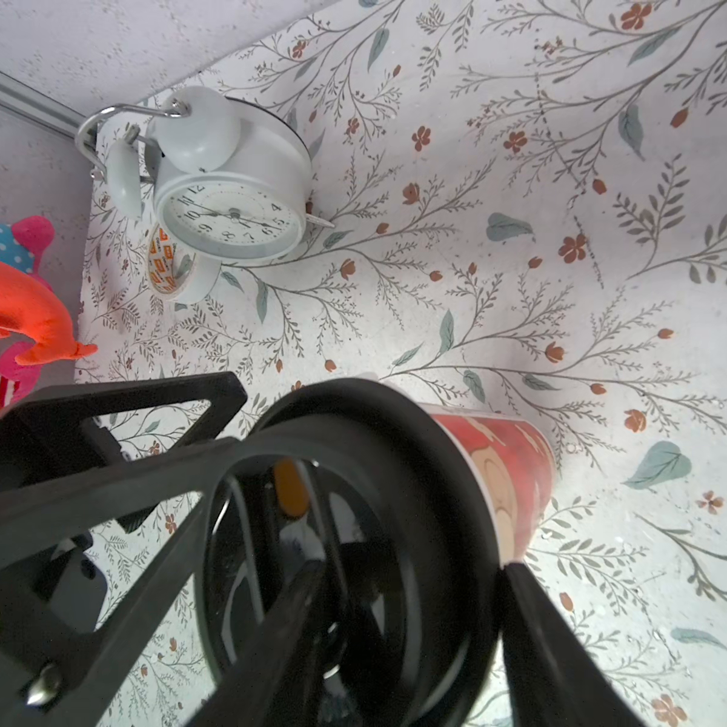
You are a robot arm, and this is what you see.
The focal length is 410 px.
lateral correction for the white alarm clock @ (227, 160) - 11.9 cm left
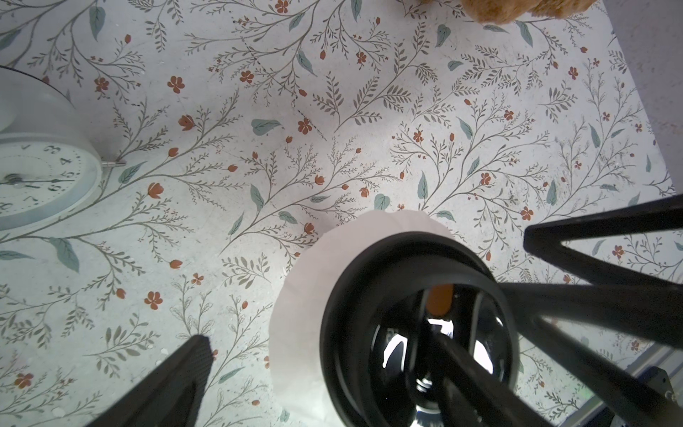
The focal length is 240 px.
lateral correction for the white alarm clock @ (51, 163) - 20.7 cm left
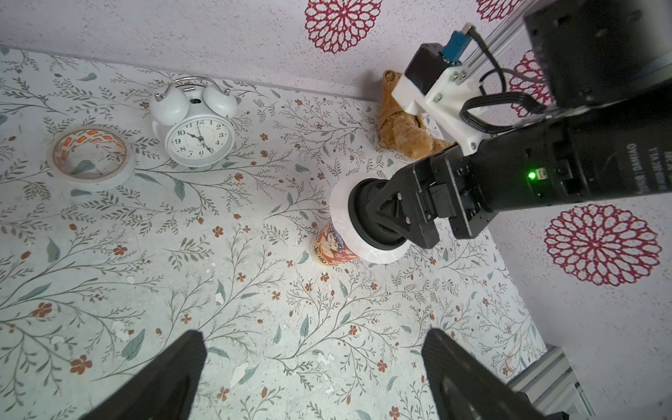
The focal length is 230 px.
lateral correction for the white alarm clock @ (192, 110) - 16.9 cm left
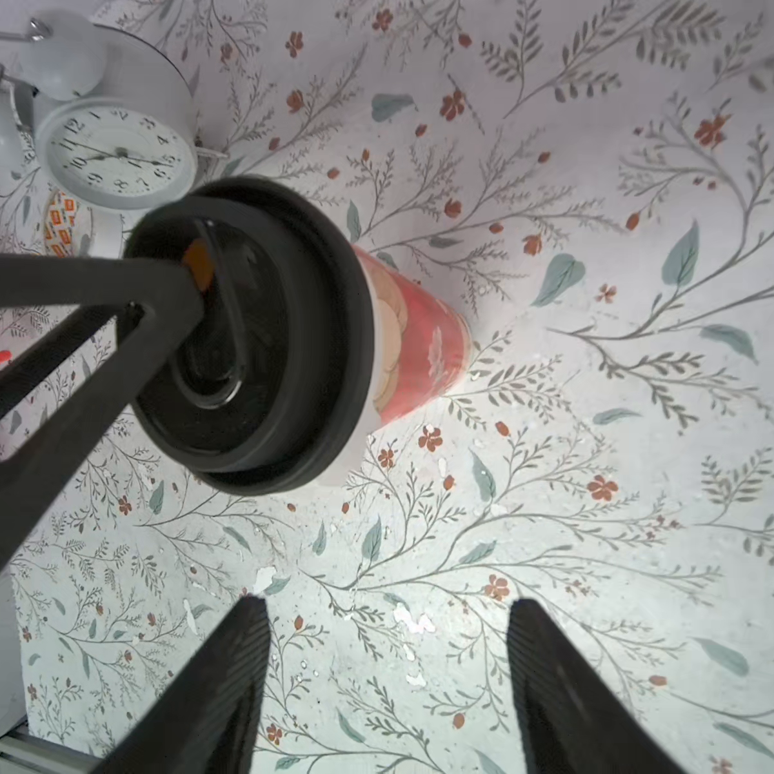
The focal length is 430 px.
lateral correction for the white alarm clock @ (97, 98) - 18.4 cm left
